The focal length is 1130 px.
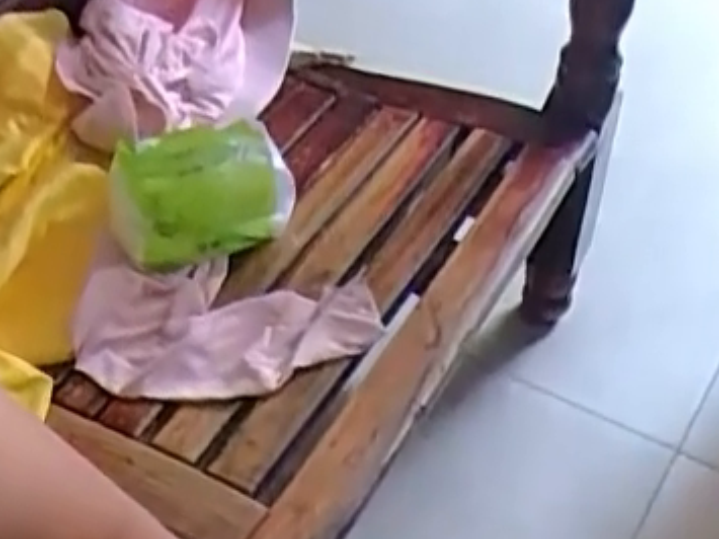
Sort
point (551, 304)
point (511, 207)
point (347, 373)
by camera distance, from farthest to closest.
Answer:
point (551, 304) > point (511, 207) > point (347, 373)

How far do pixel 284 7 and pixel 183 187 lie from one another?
0.43 metres

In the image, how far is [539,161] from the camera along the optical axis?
3.292ft

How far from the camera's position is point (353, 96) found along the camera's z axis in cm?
109.4

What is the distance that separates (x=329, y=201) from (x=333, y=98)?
0.569 ft

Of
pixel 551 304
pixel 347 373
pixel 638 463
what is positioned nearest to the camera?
pixel 347 373

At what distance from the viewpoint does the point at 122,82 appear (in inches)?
40.24

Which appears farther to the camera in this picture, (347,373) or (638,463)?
(638,463)

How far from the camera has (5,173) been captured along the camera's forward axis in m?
0.89

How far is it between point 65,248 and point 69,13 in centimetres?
33.7

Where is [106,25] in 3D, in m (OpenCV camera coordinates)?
(-0.241, -0.232, 1.071)

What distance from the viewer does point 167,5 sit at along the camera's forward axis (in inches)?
49.78

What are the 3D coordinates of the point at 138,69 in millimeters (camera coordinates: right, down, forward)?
(-209, -189, 1067)

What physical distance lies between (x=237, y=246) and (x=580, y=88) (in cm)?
40.0

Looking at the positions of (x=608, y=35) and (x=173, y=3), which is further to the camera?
(x=173, y=3)

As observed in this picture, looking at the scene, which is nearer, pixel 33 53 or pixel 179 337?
pixel 179 337

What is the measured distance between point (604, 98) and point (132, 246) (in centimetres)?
46.8

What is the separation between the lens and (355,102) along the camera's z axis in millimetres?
1090

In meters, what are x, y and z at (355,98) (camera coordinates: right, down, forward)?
(-0.004, -0.165, 1.095)

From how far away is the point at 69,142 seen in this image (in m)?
0.94

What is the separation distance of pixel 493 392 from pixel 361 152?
0.35 m

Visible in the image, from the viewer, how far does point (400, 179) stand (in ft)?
3.25

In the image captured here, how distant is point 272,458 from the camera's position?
0.76 metres
